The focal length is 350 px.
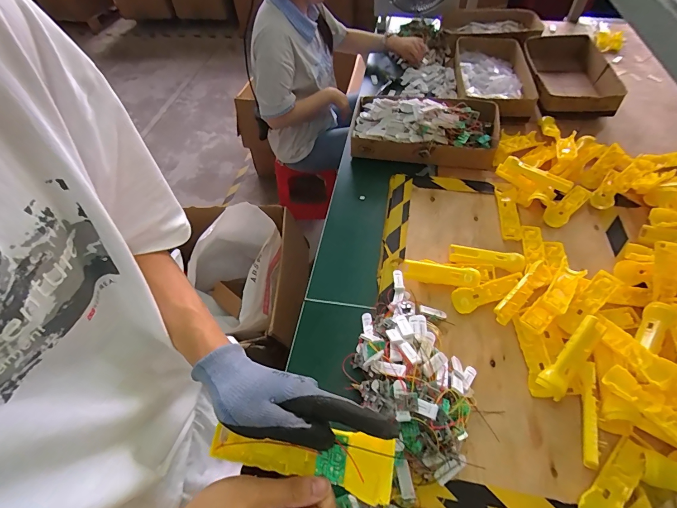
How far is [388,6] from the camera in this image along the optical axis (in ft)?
4.905

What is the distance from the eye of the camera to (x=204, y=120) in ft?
8.120

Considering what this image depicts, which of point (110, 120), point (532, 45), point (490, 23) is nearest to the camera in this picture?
point (110, 120)

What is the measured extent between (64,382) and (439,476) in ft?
1.704

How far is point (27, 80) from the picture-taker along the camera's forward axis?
0.198 m

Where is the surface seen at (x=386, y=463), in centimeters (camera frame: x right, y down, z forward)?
(3.9, 17.2, 28.3)

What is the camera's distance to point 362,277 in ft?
3.088

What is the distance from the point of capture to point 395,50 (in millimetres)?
1334

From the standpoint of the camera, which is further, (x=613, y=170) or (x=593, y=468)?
(x=613, y=170)

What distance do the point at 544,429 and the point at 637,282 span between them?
1.155 ft

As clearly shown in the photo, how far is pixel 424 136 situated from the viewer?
0.940 metres

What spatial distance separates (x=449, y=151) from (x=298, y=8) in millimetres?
644

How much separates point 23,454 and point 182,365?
17.2cm

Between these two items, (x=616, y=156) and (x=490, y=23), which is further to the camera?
(x=490, y=23)

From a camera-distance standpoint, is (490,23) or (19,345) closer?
(19,345)

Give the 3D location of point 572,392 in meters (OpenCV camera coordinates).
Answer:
(0.398, 0.236, 0.588)

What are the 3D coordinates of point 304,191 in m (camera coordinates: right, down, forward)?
(-0.173, -0.317, 1.748)

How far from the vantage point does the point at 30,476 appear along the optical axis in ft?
0.751

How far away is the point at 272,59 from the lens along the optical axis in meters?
1.067

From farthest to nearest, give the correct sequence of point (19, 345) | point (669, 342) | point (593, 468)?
point (669, 342)
point (593, 468)
point (19, 345)

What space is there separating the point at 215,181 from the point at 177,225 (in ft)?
6.457

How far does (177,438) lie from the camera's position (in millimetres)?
359

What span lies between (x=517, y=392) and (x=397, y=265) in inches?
13.32
